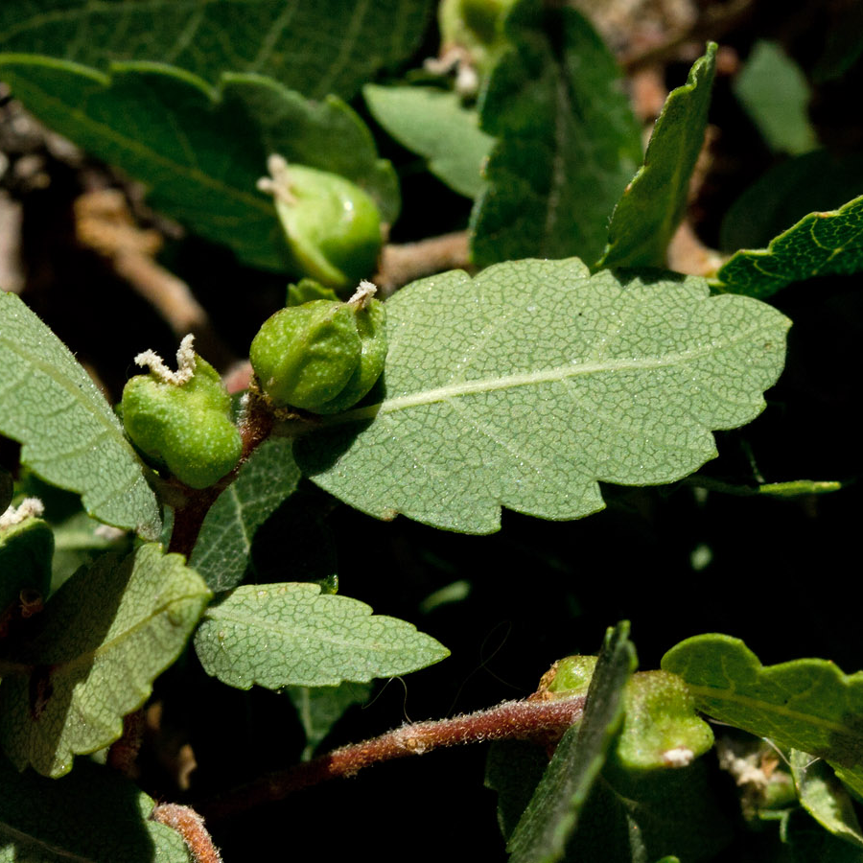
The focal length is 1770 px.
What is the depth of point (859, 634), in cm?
10.5
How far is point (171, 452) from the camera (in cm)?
8.5
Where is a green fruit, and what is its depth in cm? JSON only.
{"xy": [182, 418], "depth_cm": 8.5}
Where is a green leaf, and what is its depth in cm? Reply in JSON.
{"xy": [544, 392], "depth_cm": 8.9}
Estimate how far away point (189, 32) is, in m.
0.12
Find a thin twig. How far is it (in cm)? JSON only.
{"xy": [408, 745], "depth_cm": 9.0}
